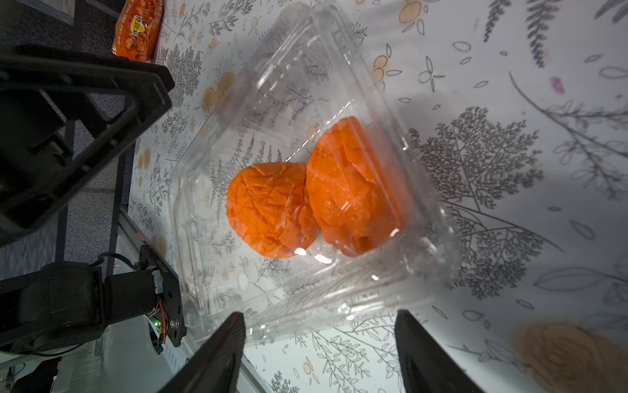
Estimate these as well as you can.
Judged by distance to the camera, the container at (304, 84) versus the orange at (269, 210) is farther.
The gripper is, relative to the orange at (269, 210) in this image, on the right.
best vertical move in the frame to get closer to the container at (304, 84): up
